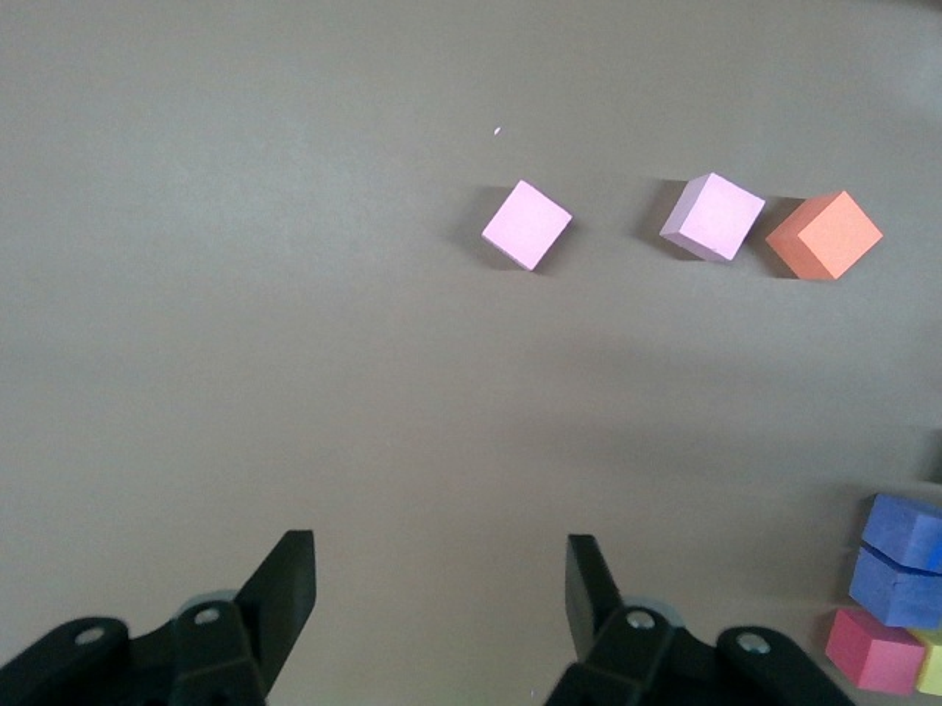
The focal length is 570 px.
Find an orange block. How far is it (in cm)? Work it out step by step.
Location: (824, 236)
Edge pixels: (797, 207), (850, 266)
Apparent size = √((850 - 797)² + (266 - 207)²) = 79 px
True size ≈ 8.1 cm
Depth = focal length · true size / apparent size = 570 · 8.1 / 79 = 58.4 cm
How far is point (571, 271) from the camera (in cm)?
60.6
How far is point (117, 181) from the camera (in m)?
0.587
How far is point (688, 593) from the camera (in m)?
0.665
